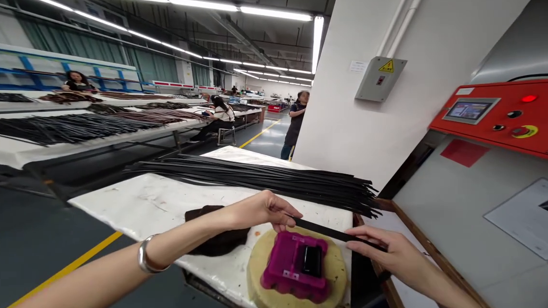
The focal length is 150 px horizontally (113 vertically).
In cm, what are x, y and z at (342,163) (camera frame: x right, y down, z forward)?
(54.1, 10.0, 117.5)

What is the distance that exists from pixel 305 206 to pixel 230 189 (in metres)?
0.269

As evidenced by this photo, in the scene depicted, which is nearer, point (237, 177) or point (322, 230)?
point (322, 230)

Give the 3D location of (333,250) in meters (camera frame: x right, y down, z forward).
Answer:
(0.129, 0.275, 0.326)

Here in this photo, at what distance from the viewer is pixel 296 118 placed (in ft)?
7.248

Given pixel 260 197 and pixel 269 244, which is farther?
pixel 269 244

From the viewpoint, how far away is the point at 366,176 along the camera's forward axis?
1.197 m

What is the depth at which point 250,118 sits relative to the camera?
5.221 m

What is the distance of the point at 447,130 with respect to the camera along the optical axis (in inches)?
30.59

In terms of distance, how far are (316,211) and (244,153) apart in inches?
20.91

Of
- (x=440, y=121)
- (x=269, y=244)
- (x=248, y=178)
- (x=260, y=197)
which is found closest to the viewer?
(x=260, y=197)

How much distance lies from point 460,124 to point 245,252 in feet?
3.885

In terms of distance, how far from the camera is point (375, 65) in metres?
0.705

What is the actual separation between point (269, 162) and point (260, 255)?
0.530 meters

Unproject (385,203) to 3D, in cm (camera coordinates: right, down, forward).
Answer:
(88.7, 52.3, 115.9)

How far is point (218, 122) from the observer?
286.0 cm

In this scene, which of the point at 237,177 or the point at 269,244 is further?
the point at 237,177

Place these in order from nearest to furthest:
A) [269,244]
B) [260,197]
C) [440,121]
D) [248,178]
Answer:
[260,197] < [269,244] < [248,178] < [440,121]

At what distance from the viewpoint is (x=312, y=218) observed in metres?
0.470

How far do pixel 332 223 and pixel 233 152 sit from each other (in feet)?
2.081

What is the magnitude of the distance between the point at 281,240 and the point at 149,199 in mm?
428

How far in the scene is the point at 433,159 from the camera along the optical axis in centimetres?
94.5

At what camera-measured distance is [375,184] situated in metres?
1.218
